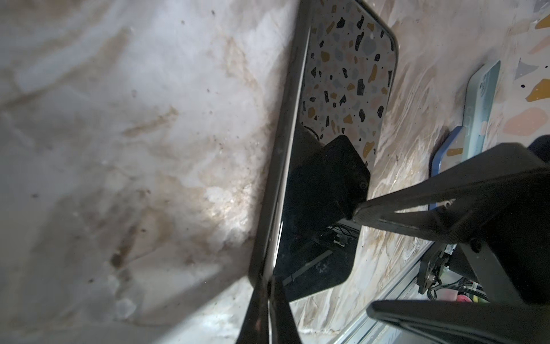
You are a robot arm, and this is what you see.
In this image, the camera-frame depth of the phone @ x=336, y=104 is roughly 107 millimeters.
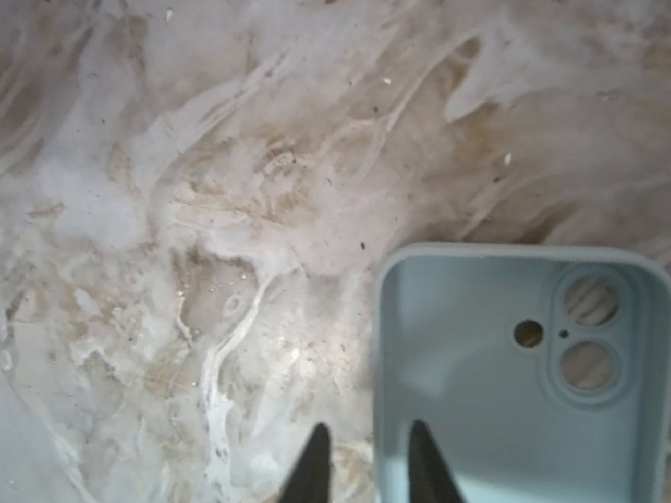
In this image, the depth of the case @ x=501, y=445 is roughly 103 millimeters.
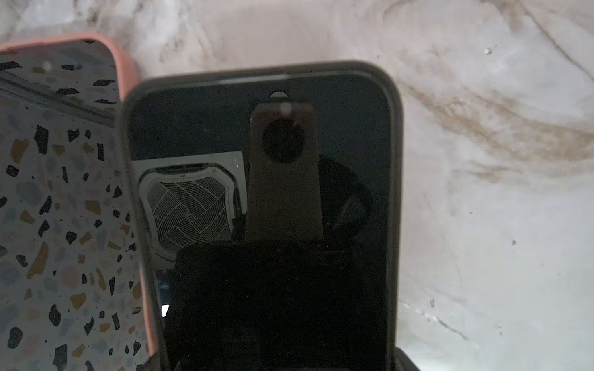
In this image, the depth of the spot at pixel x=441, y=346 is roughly 102 millimeters.
